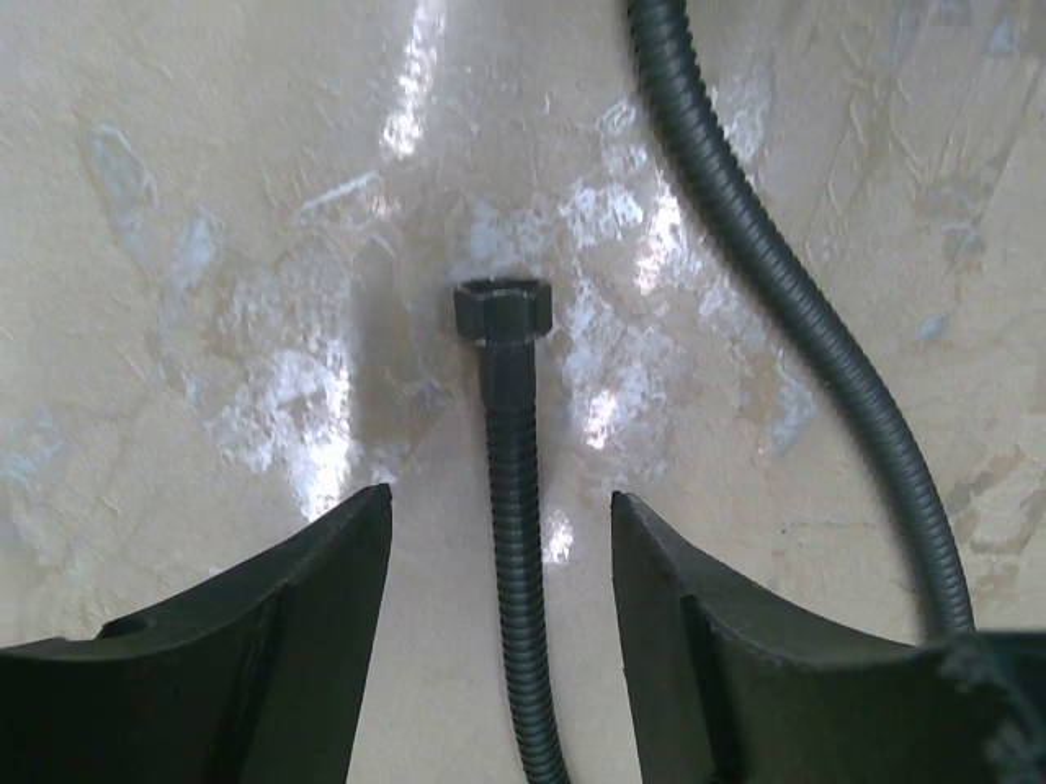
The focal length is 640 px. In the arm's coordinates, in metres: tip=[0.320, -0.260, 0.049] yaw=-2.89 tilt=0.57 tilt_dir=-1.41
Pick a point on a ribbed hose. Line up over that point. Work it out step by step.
Ribbed hose: at (510, 428)
Going straight down, the gripper lands at: (496, 466)
Offset right in the image ≈ 0.004 m
Offset up in the image ≈ 0.011 m
Image right, in the arm's axes = (cos(yaw), sin(yaw)) = (cos(-2.89), sin(-2.89)) = (-0.969, -0.249)
Image up, in the arm's axes = (-sin(yaw), cos(yaw)) = (0.249, -0.969)
Move = offset right * image right + offset up * image up = 0.004 * (-0.969, -0.249) + 0.011 * (0.249, -0.969) = (-0.001, -0.012) m
Goal = tip + move = (0.320, -0.260) + (-0.001, -0.012) = (0.319, -0.272) m
Distance to move = sqrt((-0.001)^2 + (-0.012)^2) = 0.012 m
Lined up to begin with (within 0.02 m)? 0.012 < 0.02, so yes
